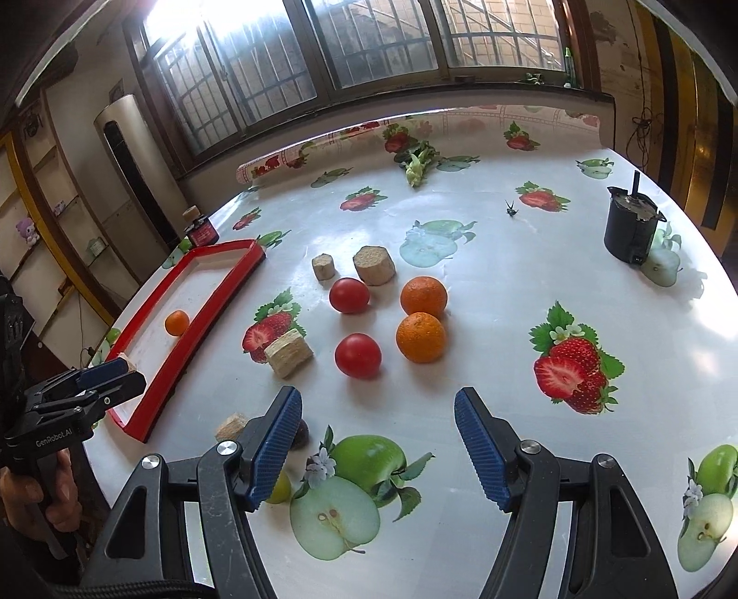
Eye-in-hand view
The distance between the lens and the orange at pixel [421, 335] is 18.7 centimeters.
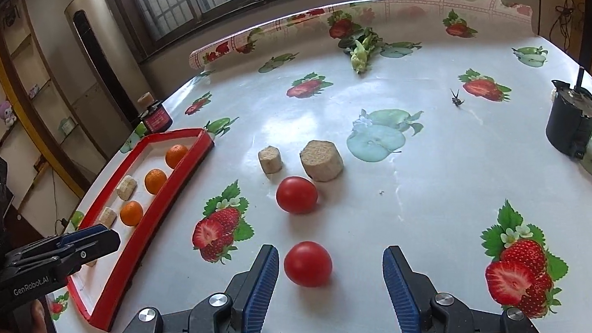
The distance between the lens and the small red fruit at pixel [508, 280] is 13.4 centimeters.
